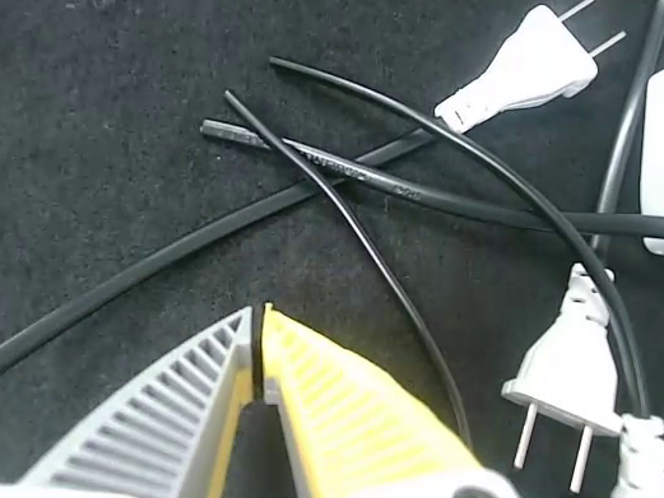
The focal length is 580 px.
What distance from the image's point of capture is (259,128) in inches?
5.90

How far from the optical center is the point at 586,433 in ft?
0.462

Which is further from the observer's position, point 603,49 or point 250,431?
point 603,49

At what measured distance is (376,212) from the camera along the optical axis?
0.153 meters

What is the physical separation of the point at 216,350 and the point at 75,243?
59 millimetres

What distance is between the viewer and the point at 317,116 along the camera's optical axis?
0.155 metres

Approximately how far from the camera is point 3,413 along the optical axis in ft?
0.452

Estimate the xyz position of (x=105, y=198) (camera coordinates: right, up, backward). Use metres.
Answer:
(-0.059, 0.013, -0.147)

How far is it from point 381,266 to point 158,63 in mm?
81

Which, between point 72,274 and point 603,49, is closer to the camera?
point 72,274

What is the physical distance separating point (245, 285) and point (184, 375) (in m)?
0.046

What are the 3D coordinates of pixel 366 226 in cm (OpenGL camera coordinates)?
(0.9, 0.6, -15.2)

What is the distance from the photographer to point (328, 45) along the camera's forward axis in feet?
0.518

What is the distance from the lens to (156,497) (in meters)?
0.077

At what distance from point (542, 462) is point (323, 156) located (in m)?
0.093

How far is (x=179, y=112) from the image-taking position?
0.497ft

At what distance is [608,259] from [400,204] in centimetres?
5.5

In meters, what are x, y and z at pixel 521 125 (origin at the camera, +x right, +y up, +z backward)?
(0.051, 0.033, -0.160)

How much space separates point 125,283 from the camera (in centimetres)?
14.3

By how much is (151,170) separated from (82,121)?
23 mm
